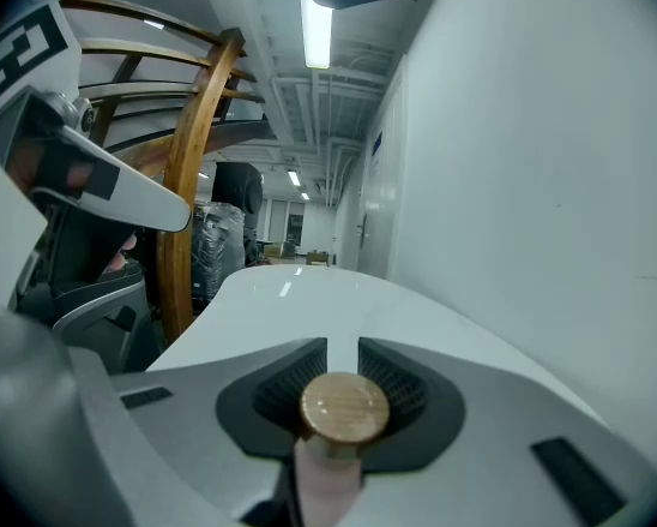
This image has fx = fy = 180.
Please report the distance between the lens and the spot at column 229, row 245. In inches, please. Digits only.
58.7
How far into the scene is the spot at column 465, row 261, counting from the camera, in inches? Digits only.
15.4
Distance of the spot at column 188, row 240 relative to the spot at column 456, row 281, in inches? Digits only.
51.6
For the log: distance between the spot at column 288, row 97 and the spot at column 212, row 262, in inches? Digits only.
64.3
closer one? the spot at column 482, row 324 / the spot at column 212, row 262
spot at column 482, row 324
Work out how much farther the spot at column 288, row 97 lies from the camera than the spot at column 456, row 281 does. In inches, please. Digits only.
35.9
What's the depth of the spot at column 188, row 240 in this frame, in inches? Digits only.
37.6
